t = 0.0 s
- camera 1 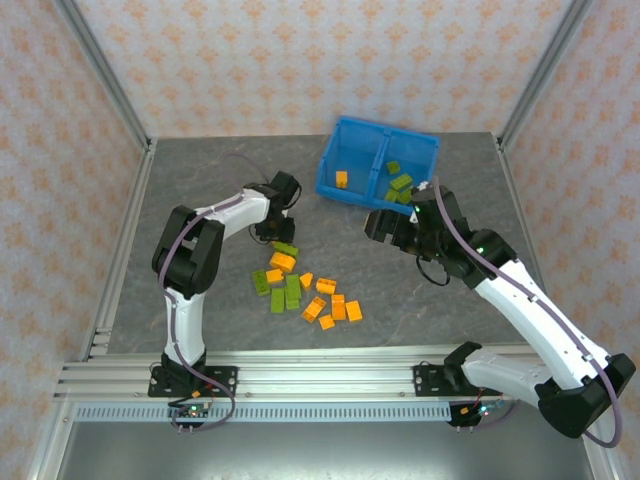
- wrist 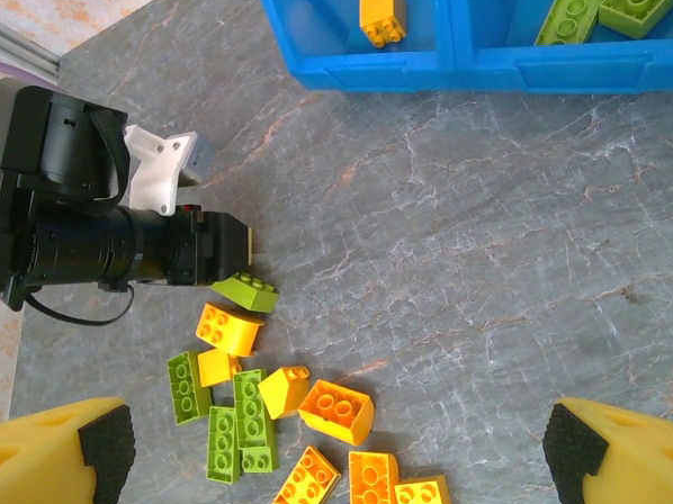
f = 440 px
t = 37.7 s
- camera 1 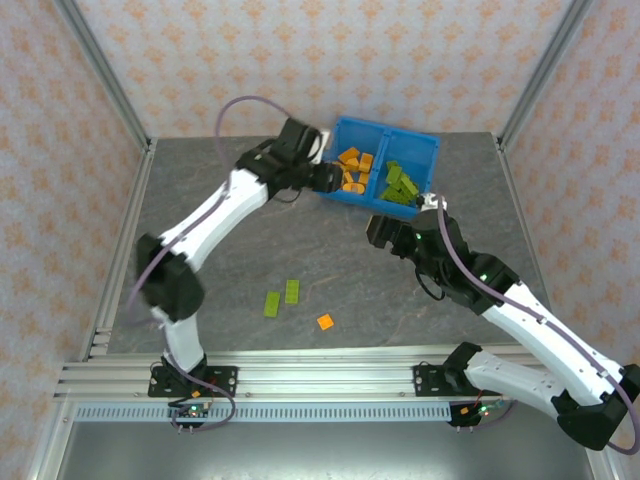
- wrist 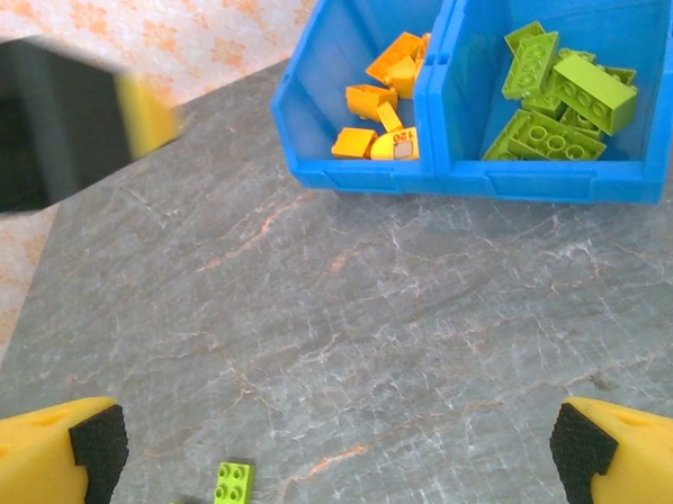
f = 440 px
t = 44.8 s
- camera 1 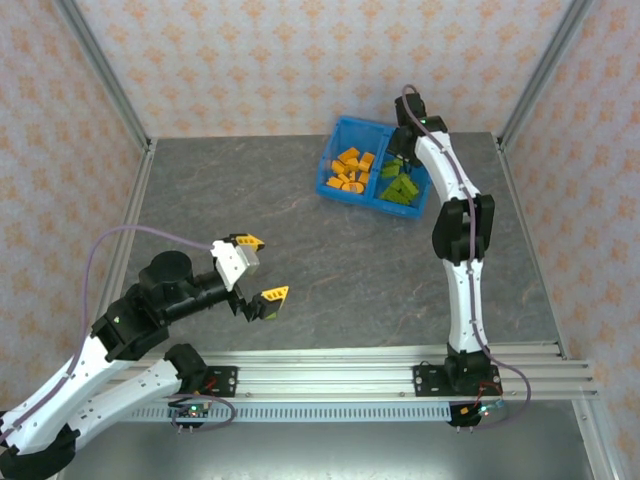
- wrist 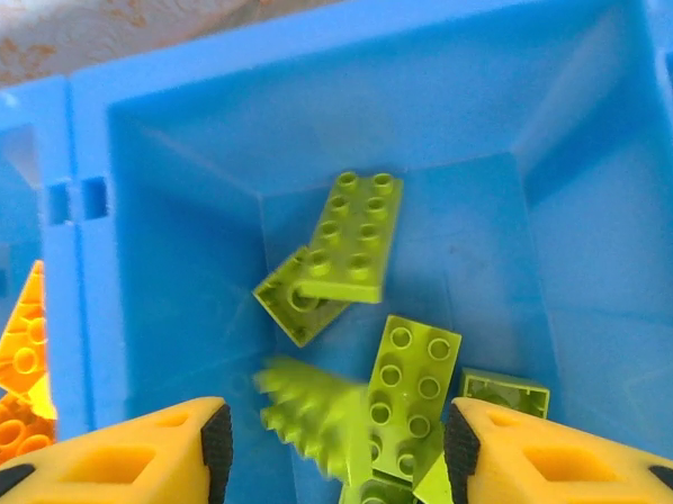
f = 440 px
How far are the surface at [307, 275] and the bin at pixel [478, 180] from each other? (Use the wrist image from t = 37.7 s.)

My estimate is 7.5 inches.

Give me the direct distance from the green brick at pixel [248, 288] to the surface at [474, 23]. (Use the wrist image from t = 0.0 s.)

Roughly 10.6 inches.

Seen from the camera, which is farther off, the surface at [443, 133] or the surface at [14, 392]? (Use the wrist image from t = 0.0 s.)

The surface at [14, 392] is deeper.

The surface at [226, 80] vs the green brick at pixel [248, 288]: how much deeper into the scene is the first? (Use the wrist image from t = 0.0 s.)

Around 4.7 inches deeper.

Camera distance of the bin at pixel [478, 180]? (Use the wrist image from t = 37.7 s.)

The bin at pixel [478, 180] sits about 13.5 inches away.

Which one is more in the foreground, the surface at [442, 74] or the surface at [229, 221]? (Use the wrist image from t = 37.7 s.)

The surface at [442, 74] is closest.

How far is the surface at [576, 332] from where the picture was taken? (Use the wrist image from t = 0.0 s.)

About 11.3 inches from the camera.

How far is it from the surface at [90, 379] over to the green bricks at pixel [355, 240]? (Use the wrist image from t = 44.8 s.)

My estimate is 4.2 inches.

